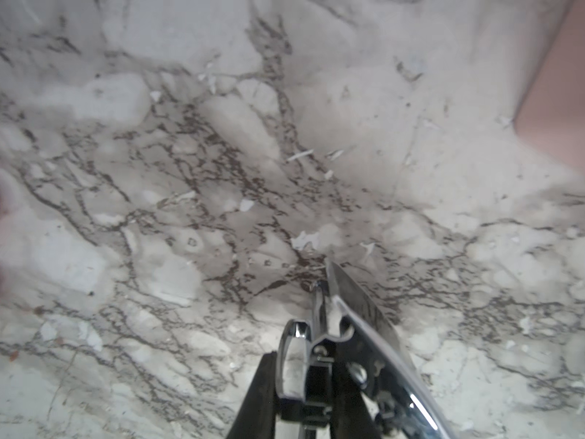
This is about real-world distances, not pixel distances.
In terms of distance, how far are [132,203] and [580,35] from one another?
0.185 meters

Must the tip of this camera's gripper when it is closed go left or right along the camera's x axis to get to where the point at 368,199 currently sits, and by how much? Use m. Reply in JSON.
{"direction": "right", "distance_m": 0.033}

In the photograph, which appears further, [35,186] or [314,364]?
[35,186]

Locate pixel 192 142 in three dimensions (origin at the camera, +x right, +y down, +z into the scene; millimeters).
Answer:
(-41, -30, 103)

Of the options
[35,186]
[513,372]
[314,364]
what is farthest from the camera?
[513,372]

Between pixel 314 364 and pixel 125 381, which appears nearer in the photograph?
pixel 314 364

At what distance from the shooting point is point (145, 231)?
10.6 cm

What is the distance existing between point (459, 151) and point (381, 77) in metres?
0.047

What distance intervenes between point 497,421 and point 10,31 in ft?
0.915

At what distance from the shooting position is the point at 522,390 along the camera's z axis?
130 mm

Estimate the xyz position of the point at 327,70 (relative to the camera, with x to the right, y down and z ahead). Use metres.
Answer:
(0.014, -0.057, 0.102)

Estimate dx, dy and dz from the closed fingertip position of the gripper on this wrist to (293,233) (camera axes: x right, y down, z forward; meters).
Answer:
(0.000, -0.046, 0.016)

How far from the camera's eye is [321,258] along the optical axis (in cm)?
11.3

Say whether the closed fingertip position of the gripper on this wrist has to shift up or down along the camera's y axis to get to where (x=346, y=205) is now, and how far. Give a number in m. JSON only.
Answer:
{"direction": "up", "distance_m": 0.058}

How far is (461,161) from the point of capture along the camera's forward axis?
111mm

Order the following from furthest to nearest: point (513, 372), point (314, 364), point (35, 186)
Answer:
1. point (513, 372)
2. point (35, 186)
3. point (314, 364)

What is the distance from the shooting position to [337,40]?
0.101 m

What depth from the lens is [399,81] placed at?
0.104m

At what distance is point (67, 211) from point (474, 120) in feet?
0.585

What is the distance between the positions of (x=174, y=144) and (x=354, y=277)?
96 millimetres

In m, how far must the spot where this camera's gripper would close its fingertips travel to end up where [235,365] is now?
0.039

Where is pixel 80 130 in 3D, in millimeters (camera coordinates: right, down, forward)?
(-85, -33, 100)

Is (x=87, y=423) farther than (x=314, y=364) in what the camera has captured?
Yes

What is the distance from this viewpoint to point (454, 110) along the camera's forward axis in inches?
4.22

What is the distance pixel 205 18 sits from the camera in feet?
0.318

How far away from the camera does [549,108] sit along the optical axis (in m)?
0.094

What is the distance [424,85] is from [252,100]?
0.073 metres
